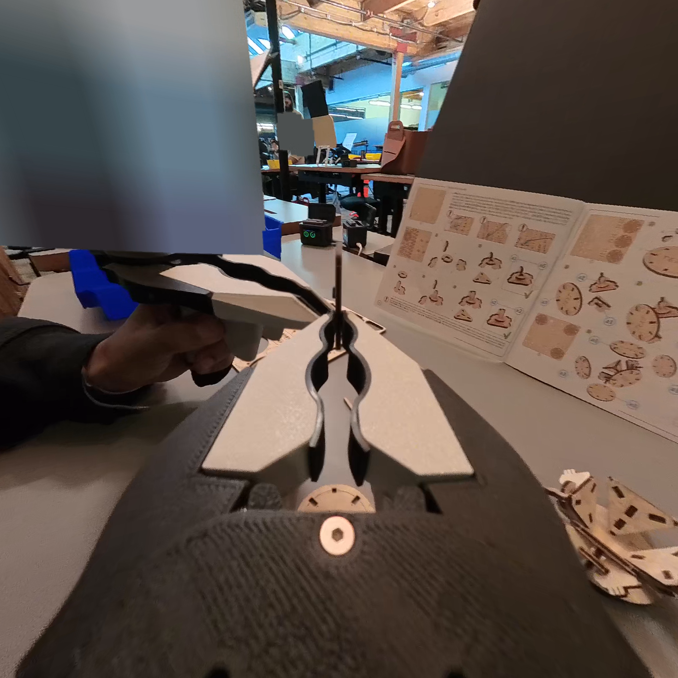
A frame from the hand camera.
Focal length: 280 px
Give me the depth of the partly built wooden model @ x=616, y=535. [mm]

170

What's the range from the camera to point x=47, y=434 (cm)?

24.0

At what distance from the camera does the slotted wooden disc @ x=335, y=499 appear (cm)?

19.3

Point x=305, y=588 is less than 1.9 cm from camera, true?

no

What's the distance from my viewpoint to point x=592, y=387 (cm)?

26.6

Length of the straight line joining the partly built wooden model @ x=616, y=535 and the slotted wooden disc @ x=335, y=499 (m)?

0.170

